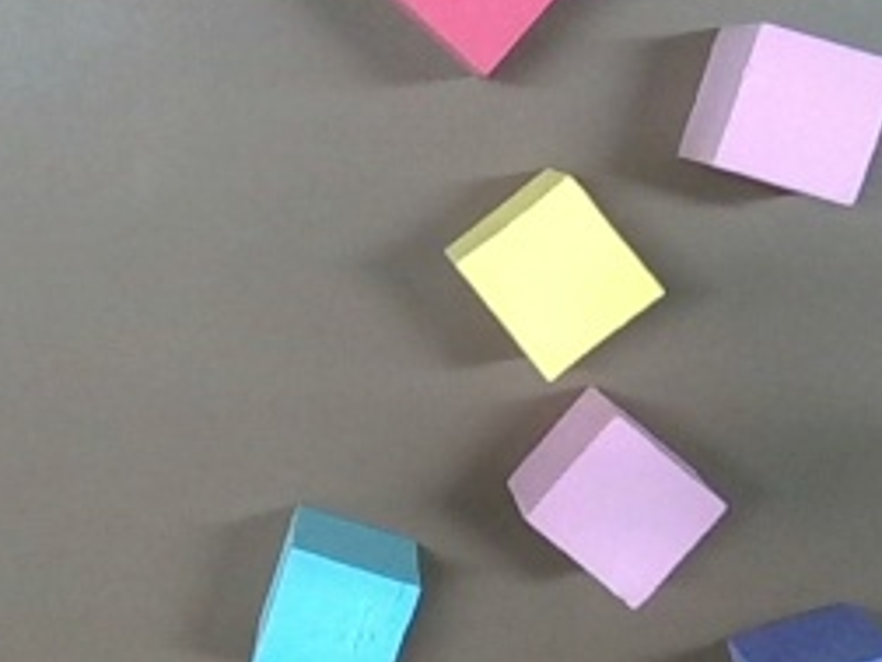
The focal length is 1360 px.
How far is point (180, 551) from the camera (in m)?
0.648
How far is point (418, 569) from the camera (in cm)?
60.8
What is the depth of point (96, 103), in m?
0.617
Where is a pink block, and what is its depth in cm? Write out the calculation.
Location: (603, 492)
Endpoints: (543, 438), (684, 558)
Size in the image = sqrt((684 - 543)^2 + (558 - 438)^2) = 185 px
Actual size: about 7.9 cm
Distance = focal length * actual size / size in the image = 1360 * 7.9 / 185 = 58.1 cm
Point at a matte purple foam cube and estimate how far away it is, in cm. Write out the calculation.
Location: (796, 106)
Endpoints: (768, 184), (814, 37)
Size in the image = sqrt((814 - 768)^2 + (184 - 37)^2) = 154 px
Actual size: about 6.0 cm
Distance = focal length * actual size / size in the image = 1360 * 6.0 / 154 = 53.0 cm
